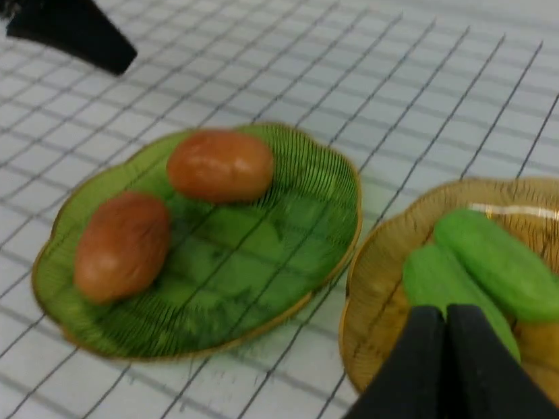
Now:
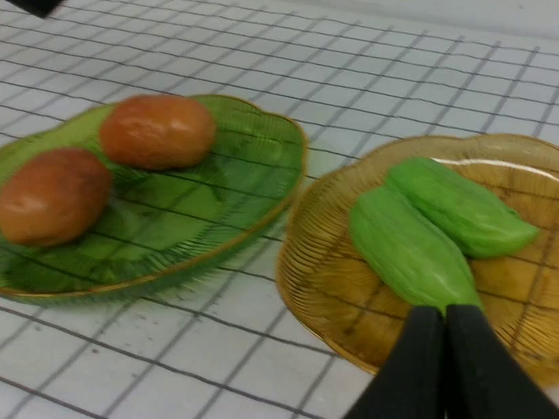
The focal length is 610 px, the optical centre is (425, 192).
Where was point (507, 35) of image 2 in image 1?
[552, 36]
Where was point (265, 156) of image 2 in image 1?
[320, 189]
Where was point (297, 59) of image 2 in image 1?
[342, 67]
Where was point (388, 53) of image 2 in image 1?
[431, 59]
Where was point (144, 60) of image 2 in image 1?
[197, 66]
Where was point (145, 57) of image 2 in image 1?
[197, 63]
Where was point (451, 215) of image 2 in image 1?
[498, 282]
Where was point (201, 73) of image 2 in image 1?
[253, 83]
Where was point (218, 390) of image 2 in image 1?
out of view
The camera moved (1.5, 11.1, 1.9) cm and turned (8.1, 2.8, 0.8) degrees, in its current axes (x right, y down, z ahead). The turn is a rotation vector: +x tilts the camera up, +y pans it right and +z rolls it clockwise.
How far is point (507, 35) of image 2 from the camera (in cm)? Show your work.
Same point in image 1: (552, 36)
Lens distortion: small
Corrected for the turn = (552, 36) rotated by (-8.1, -2.8, -0.8) degrees = (517, 125)
Shift in y = 125 − 35 = 90 px
Pixels from centre = 125 − 192 = -67 px
Depth = (focal length × move down − pixels from centre × move ahead) ÷ shift = (610 × 11.1 − (-67) × 1.9) ÷ 90 = (6771 − (-127.3)) ÷ 90 = 6898.3 ÷ 90 = 76.6 cm
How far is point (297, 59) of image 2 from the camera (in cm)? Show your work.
Same point in image 1: (342, 67)
Lens distortion: small
Corrected for the turn = (342, 67) rotated by (-8.1, -2.8, -0.8) degrees = (312, 156)
Shift in y = 156 − 59 = 97 px
Pixels from centre = 156 − 192 = -36 px
Depth = (focal length × move down − pixels from centre × move ahead) ÷ shift = (610 × 11.1 − (-36) × 1.9) ÷ 97 = (6771 − (-68.4)) ÷ 97 = 6839.4 ÷ 97 = 70.5 cm
